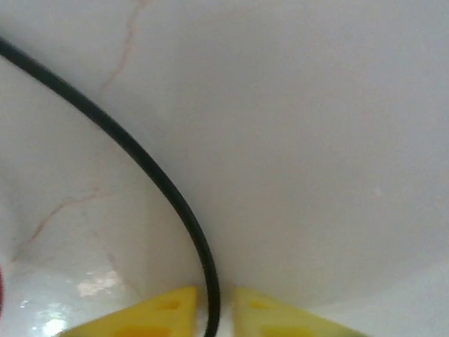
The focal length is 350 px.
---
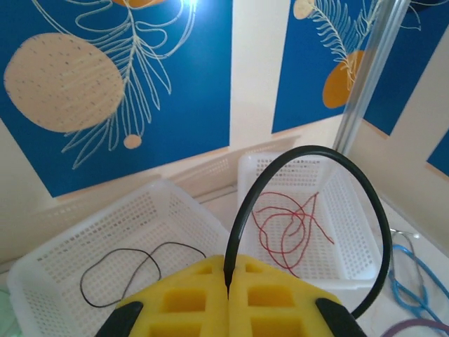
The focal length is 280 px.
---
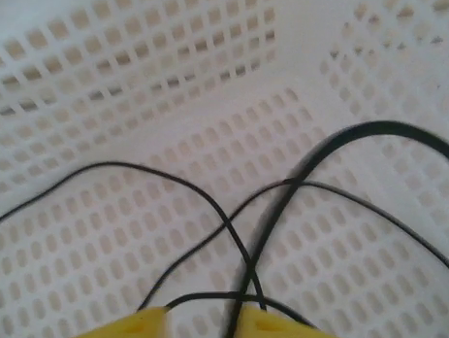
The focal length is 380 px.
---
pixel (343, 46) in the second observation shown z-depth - 65.5 centimeters
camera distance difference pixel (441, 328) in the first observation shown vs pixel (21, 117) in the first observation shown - 2.4 centimeters
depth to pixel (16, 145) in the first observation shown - 7.6 centimeters
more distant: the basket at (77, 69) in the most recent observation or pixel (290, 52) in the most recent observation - Pixel (290, 52) in the most recent observation
